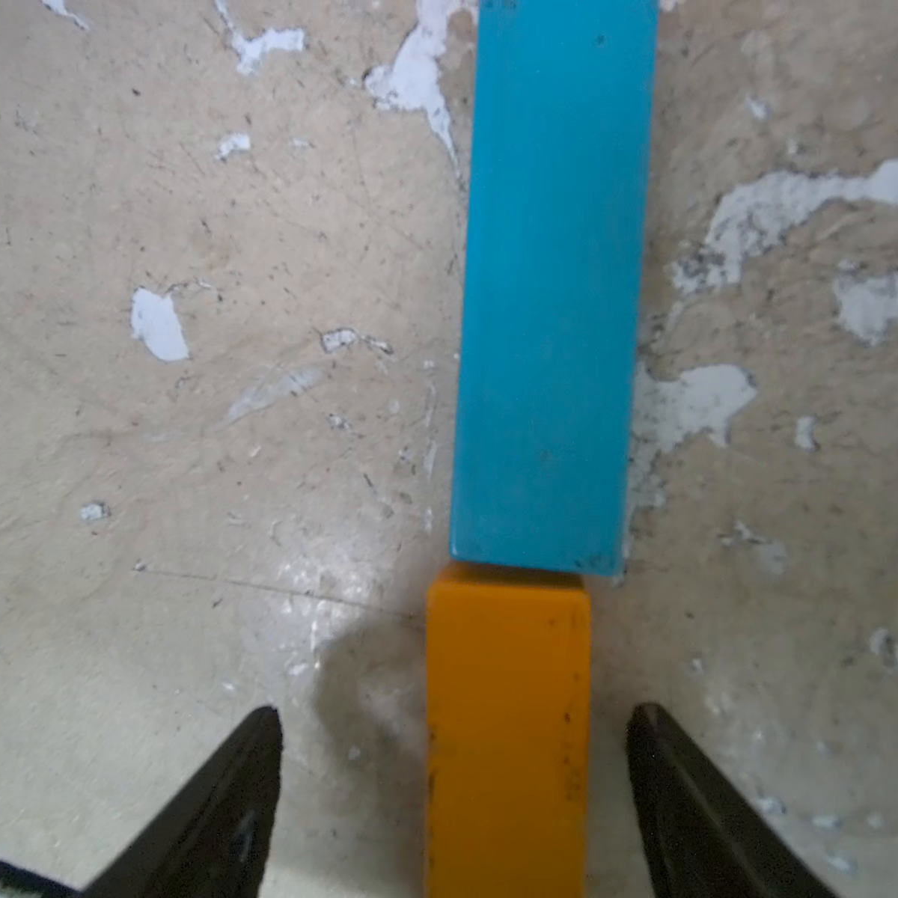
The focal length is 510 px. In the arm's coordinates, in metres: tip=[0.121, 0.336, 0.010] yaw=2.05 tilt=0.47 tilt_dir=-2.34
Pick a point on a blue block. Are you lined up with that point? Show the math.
Blue block: at (549, 310)
Spot straight below the gripper: (455, 735)
Gap right in the image ≈ 0.016 m
Gap up in the image ≈ 0.073 m
Image right, in the arm's axes = (cos(yaw), sin(yaw)) = (cos(2.05), sin(2.05)) = (-0.461, 0.887)
Image up, in the arm's axes = (-sin(yaw), cos(yaw)) = (-0.887, -0.461)
Move = gap right × image right + gap up × image up = 0.016 × (-0.461, 0.887) + 0.073 × (-0.887, -0.461) = (-0.072, -0.019) m
New position = tip + move = (0.121, 0.336) + (-0.072, -0.019) = (0.049, 0.317) m
Length of the move = √((-0.072)² + (-0.019)²) = 0.074 m
Lined up (within 0.02 m)? 0.074 ≥ 0.02, so no
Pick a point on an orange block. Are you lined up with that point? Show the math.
Orange block: at (508, 740)
Spot straight below the gripper: (455, 735)
Gap right in the image ≈ 0.010 m
Gap up in the image ≈ 0.004 m
Image right, in the arm's axes = (cos(yaw), sin(yaw)) = (cos(2.05), sin(2.05)) = (-0.461, 0.887)
Image up, in the arm's axes = (-sin(yaw), cos(yaw)) = (-0.887, -0.461)
Move = gap right × image right + gap up × image up = 0.010 × (-0.461, 0.887) + 0.004 × (-0.887, -0.461) = (-0.008, 0.007) m
New position = tip + move = (0.121, 0.336) + (-0.008, 0.007) = (0.113, 0.343) m
Length of the move = √((-0.008)² + 0.007²) = 0.011 m
Lined up (within 0.02 m)? 0.011 < 0.02, so yes
